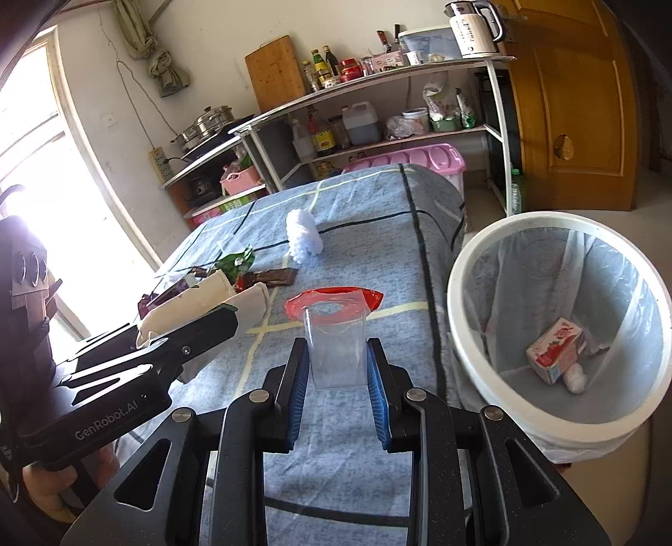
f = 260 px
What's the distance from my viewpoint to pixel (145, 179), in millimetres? About 1120 millimetres from the camera.
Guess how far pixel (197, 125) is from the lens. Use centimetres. Close to 107.0 centimetres.
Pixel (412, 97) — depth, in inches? Depth: 40.7 inches.
